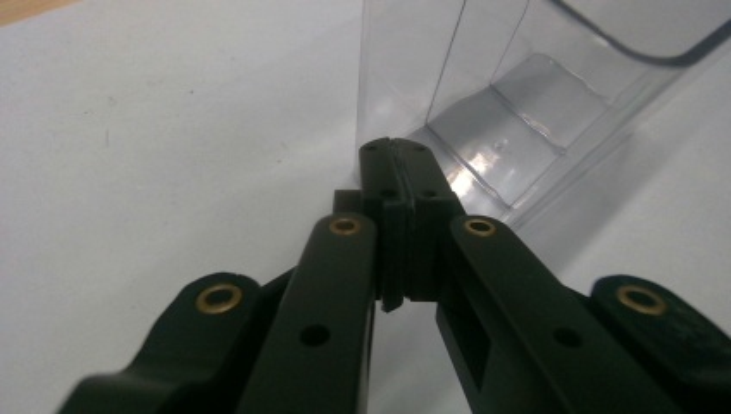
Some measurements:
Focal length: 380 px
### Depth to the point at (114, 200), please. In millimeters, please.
142

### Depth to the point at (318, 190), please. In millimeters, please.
150

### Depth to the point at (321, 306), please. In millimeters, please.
61

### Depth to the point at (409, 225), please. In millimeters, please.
90

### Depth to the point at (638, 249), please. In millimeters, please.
146

